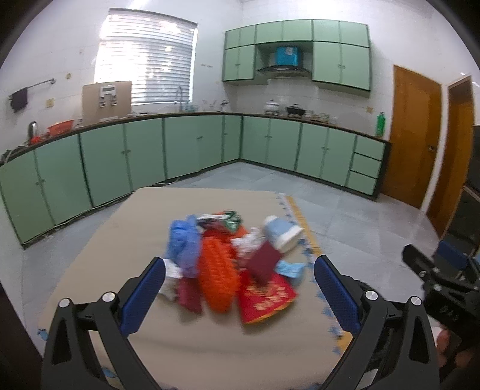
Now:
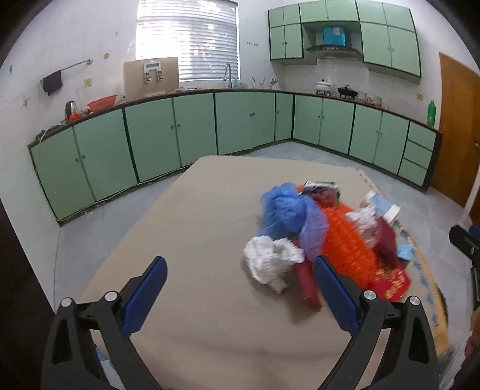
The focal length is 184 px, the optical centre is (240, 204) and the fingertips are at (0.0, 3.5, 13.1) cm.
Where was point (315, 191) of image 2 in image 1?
[206, 223]
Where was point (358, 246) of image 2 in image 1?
[222, 267]
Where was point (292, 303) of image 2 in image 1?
[182, 309]
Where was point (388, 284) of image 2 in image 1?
[260, 298]
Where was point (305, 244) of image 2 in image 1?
[182, 265]
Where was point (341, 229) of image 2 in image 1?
[212, 254]
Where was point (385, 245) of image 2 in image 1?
[250, 267]
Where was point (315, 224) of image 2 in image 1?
[191, 250]
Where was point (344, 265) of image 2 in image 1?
[210, 283]
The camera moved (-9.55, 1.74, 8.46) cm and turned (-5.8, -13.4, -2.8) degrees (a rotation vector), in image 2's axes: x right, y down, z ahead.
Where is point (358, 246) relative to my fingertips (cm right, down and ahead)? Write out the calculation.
Same point in image 1: (222, 267)
Lens distortion: too large to triangulate
Depth by eye ≈ 16.3 cm
Right of the camera ≈ 12.6 cm
Down from the camera ≈ 4.4 cm
Offset = (right, down, depth) − fingertips = (12.6, 4.4, 16.3) − (0.0, 3.5, 13.1) = (12.6, 0.9, 3.2) cm
Between the fingers? no
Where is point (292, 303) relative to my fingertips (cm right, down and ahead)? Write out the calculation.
Same point in image 1: (182, 309)
Lens distortion: too large to triangulate
Depth by eye ≈ 18.2 cm
Right of the camera ≈ 6.0 cm
Down from the camera ≈ 11.3 cm
Offset = (right, down, depth) − fingertips = (6.0, 11.3, 18.2) − (0.0, 3.5, 13.1) = (6.0, 7.8, 5.1) cm
Between the fingers? no
